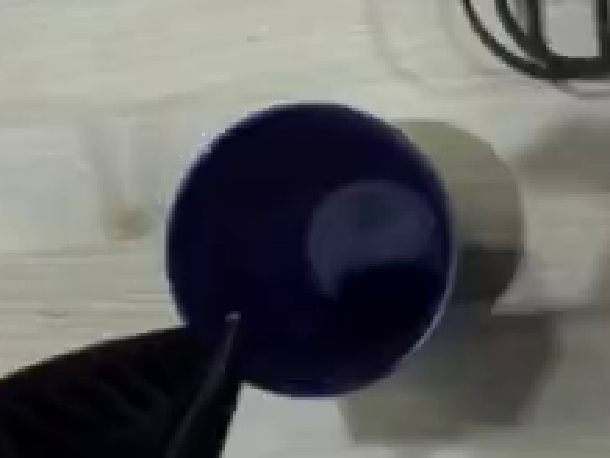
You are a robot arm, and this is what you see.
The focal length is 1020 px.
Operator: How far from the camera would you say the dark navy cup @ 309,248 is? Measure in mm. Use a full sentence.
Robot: Looking through the camera, the dark navy cup @ 309,248 is about 355 millimetres away.
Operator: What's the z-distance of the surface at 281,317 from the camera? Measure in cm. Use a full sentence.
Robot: The distance between the lens and the surface at 281,317 is 33.1 centimetres.
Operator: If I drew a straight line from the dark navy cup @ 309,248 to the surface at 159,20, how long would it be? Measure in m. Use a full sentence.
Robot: The Euclidean distance from the dark navy cup @ 309,248 to the surface at 159,20 measures 0.103 metres.
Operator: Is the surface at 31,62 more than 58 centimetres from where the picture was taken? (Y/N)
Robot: N.
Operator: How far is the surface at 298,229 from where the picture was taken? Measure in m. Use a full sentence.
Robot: The distance between the lens and the surface at 298,229 is 0.350 metres.
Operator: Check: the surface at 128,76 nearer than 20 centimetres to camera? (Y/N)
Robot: N.
